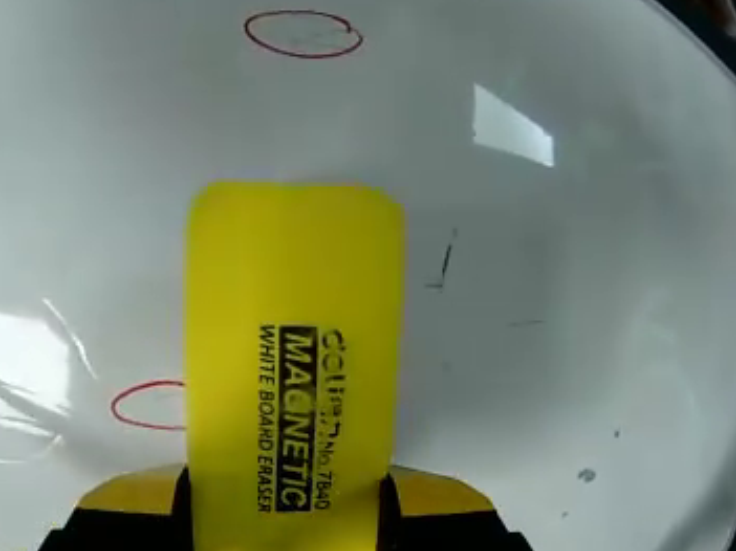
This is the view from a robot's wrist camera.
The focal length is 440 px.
Relative to the camera, the surface at (518, 267) sits at a depth of 186 mm.
Relative to the camera, the surface at (380, 371) sits at a depth of 92 mm.
Relative to the camera, the surface at (420, 158) sits at a depth of 174 mm.
Relative to the camera, the surface at (61, 143) sits at a depth of 132 mm.
Relative to the camera, the surface at (349, 130) sits at a depth of 165 mm.
